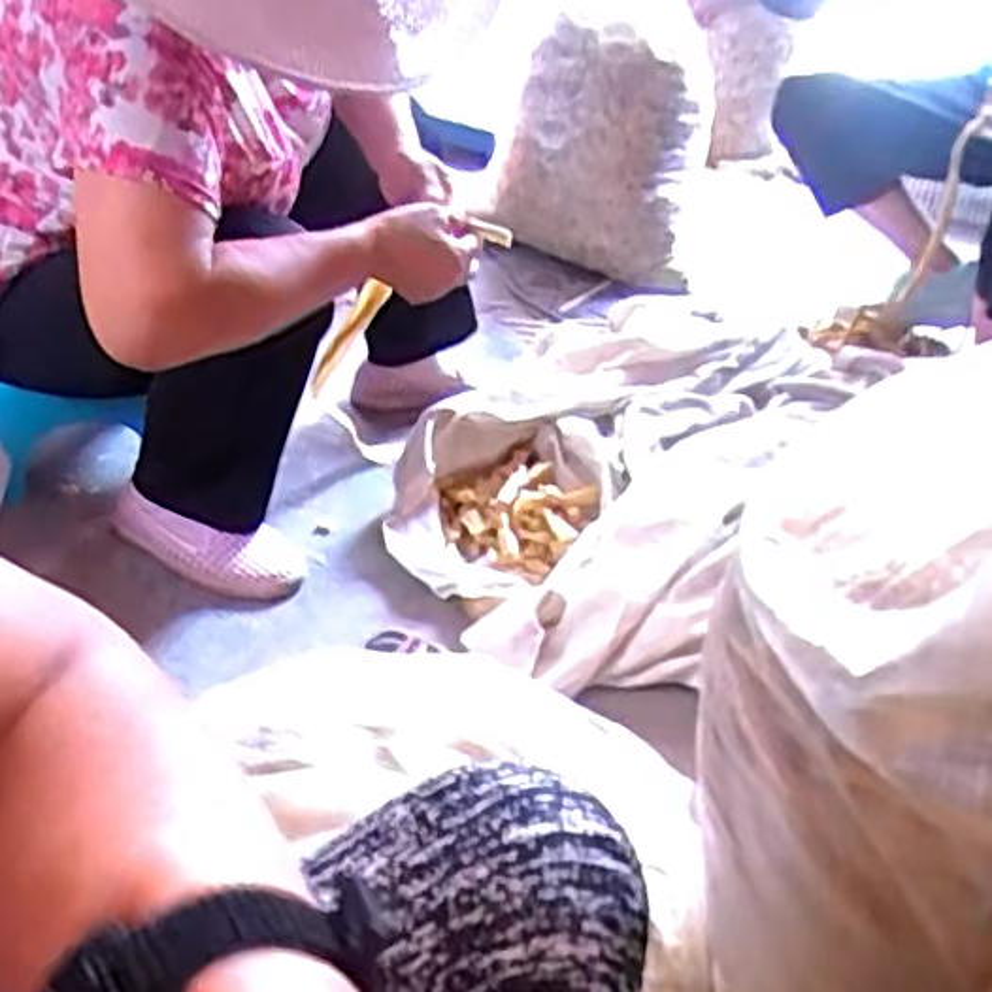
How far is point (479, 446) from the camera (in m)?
1.041
